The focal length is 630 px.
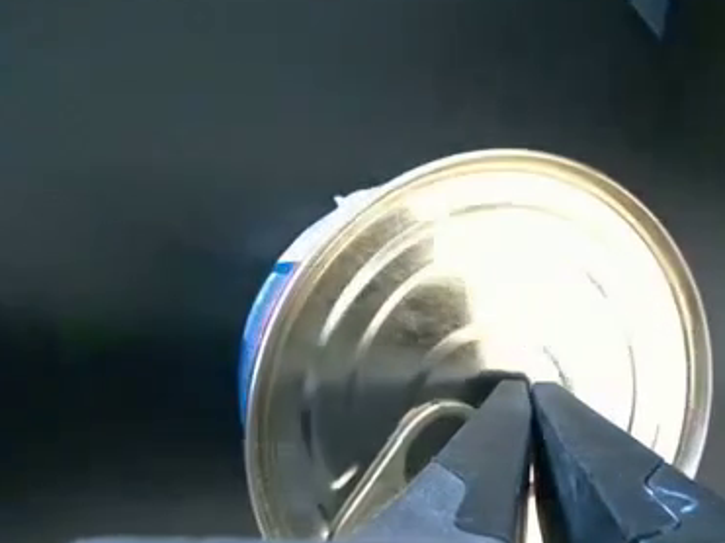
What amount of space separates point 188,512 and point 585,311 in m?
0.091

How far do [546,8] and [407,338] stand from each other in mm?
89

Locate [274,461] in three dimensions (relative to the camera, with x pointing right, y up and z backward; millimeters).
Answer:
(-14, -32, -110)

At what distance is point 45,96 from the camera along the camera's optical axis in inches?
4.93

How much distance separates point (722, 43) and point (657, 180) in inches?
1.70

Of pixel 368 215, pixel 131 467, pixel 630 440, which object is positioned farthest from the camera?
pixel 131 467

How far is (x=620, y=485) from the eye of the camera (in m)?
0.063

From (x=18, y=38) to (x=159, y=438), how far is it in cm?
7.7

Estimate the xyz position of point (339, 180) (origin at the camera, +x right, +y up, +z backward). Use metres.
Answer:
(-0.004, 0.019, -0.139)

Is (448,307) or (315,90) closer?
(448,307)

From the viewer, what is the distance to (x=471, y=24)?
0.143m

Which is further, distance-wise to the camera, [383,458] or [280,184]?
[280,184]

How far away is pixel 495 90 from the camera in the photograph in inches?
5.73

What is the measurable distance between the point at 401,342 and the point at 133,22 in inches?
3.06

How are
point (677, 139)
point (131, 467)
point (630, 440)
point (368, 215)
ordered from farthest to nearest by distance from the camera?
point (677, 139), point (131, 467), point (368, 215), point (630, 440)

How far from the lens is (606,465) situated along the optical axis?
0.225ft

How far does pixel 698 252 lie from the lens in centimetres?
16.3

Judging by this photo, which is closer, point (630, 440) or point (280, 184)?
point (630, 440)

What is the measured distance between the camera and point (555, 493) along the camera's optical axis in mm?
79

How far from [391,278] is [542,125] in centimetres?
6.4

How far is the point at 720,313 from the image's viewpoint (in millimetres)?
167

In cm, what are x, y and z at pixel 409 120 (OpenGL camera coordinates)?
(1.1, 3.3, -14.1)

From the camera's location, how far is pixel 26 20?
0.124 metres
